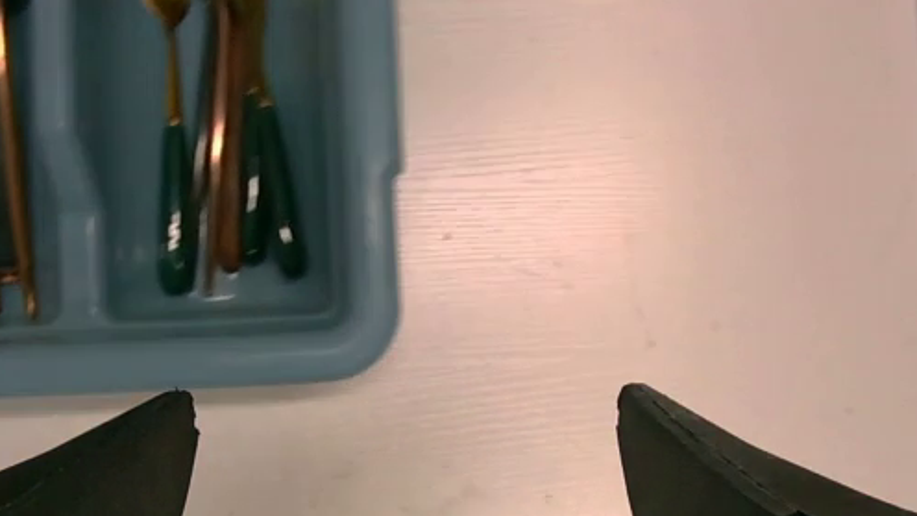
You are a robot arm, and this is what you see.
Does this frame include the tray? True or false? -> True
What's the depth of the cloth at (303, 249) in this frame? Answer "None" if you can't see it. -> None
